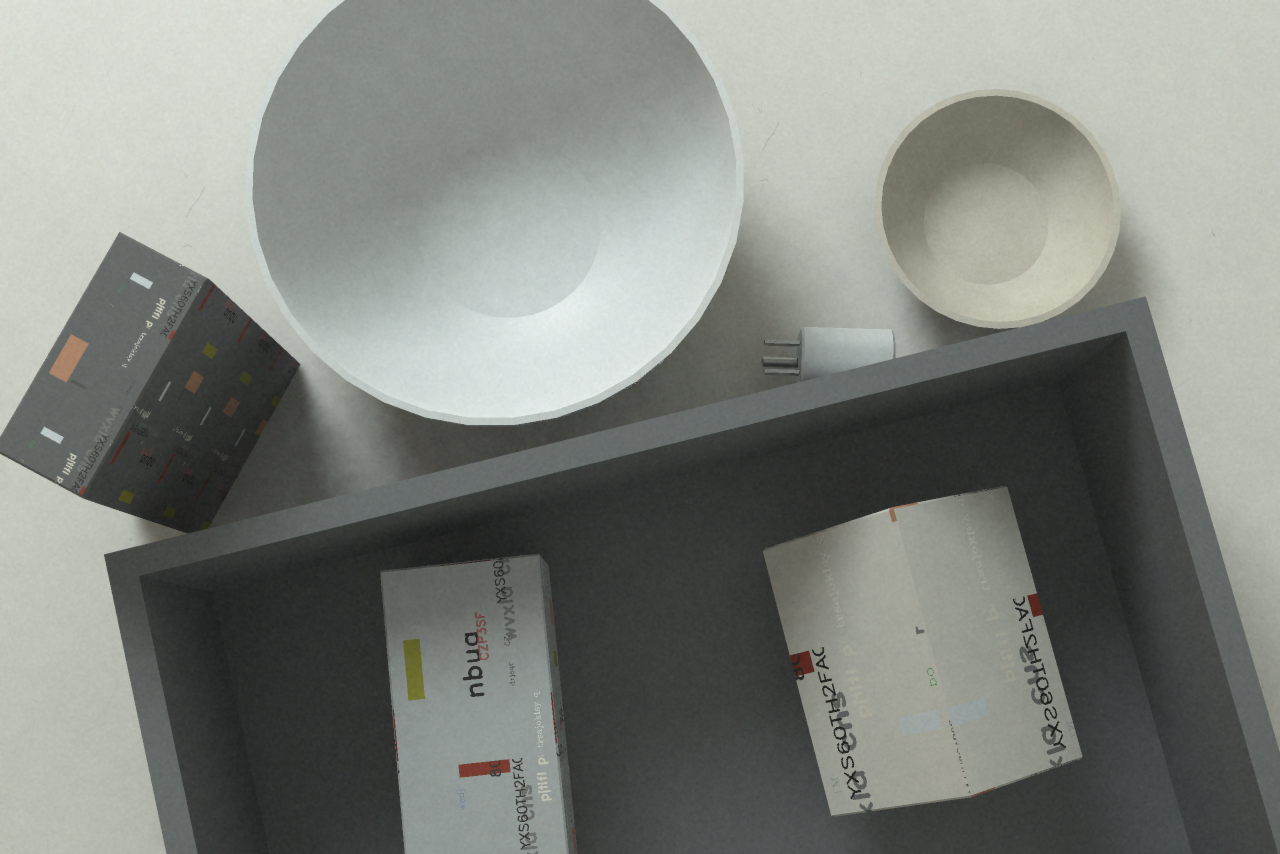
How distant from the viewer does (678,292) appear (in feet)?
2.562

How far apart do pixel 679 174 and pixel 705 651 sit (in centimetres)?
20.5

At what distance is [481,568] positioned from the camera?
72.5 cm

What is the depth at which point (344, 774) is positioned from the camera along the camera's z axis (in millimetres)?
787

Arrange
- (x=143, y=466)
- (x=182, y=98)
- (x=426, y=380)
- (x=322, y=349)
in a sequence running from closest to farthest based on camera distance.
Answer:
1. (x=143, y=466)
2. (x=322, y=349)
3. (x=426, y=380)
4. (x=182, y=98)

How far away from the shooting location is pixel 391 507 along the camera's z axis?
68.5 centimetres

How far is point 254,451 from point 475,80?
190 mm

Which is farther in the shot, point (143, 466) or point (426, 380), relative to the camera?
point (426, 380)

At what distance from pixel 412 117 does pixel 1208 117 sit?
0.355m

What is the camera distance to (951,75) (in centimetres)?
83.2

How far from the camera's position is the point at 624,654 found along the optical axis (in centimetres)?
79.4

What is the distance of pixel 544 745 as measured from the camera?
2.346 feet

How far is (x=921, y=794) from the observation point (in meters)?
0.704

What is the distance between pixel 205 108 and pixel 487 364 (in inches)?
6.96

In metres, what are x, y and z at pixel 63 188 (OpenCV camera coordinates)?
(-0.257, -0.107, 0.826)

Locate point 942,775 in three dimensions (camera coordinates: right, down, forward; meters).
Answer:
(0.114, 0.131, 0.695)

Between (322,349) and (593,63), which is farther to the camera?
(593,63)
